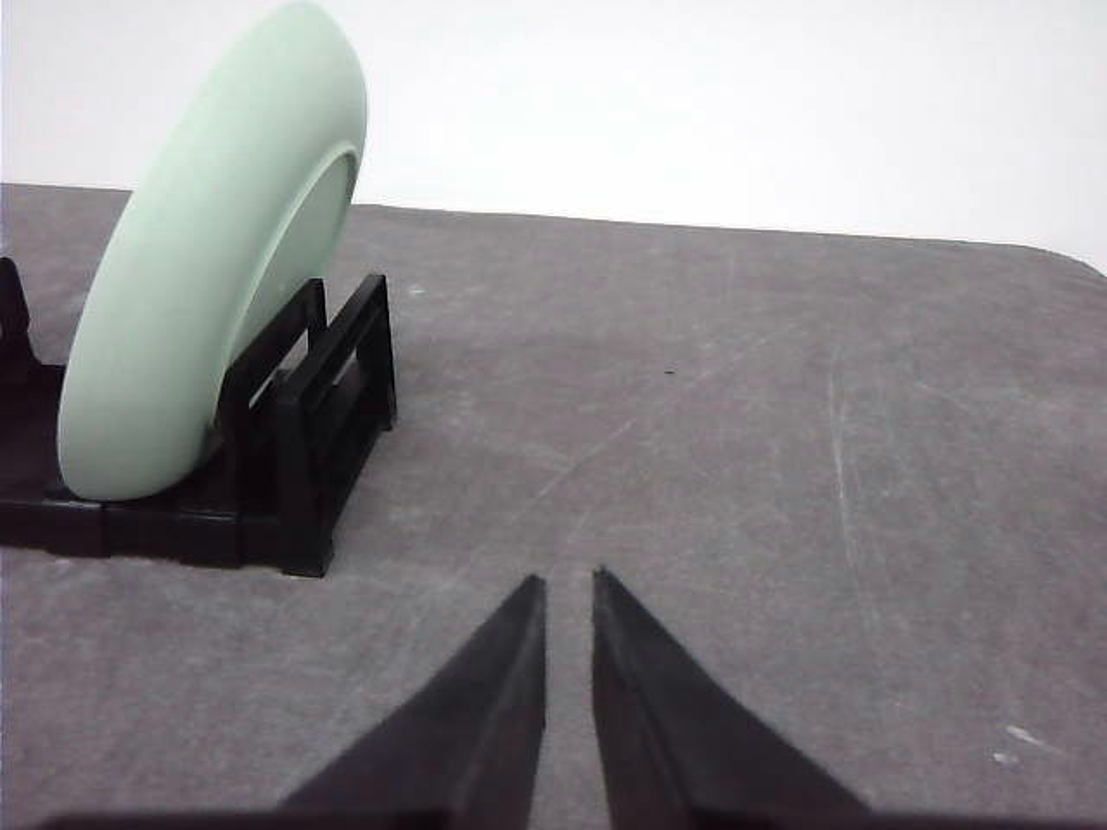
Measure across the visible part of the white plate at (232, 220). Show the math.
True span ≈ 17.3 cm
Opposite edges: (70, 485), (347, 44)
Span in pixels = √((347 - 70)² + (485 - 44)²) = 521 px
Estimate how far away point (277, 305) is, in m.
0.288
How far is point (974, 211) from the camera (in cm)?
68.7
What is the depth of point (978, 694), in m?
0.269
